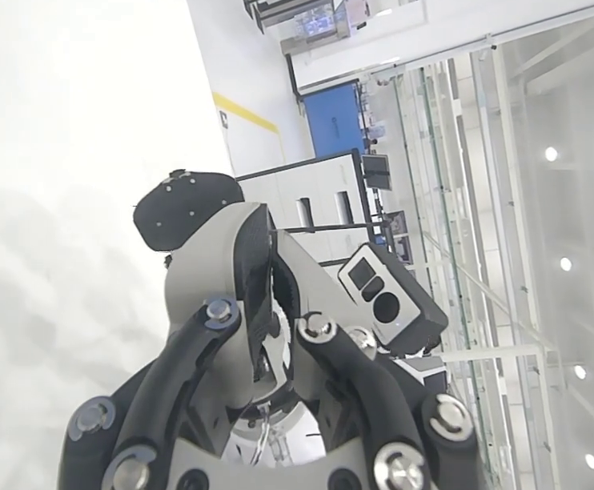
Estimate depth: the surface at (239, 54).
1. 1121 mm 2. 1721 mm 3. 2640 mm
3
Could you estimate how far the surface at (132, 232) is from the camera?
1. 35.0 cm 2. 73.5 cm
1
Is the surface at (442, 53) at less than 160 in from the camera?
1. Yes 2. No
1
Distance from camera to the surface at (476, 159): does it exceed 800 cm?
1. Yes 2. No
2
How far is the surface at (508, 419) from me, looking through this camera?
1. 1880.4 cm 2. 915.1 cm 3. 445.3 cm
3
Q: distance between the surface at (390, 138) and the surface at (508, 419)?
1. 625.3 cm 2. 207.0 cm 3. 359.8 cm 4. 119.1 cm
3
